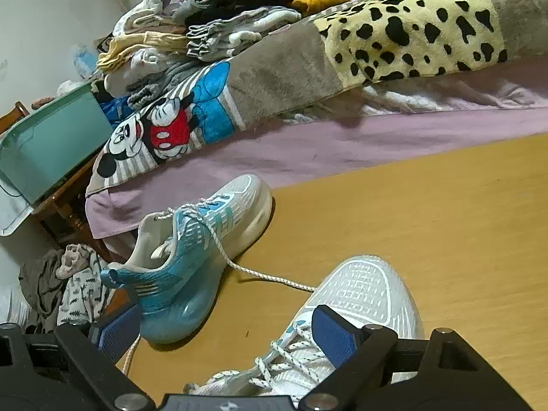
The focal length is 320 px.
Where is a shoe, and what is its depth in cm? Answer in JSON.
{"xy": [183, 250], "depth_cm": 34.6}
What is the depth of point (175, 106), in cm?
57.2
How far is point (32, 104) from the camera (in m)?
1.21
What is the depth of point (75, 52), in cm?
173.3
